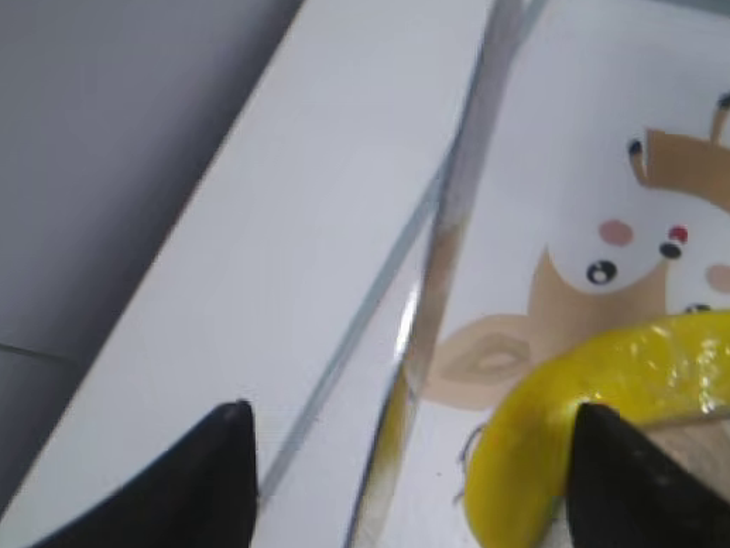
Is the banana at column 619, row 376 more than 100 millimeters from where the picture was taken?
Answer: yes
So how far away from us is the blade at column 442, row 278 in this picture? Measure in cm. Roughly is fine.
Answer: roughly 29 centimeters
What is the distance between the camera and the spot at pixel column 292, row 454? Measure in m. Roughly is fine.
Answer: roughly 0.31 meters
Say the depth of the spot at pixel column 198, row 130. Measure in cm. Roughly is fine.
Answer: roughly 42 centimeters
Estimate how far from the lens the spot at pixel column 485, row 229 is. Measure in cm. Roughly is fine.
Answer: roughly 29 centimeters
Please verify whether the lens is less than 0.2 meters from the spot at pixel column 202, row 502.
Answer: yes
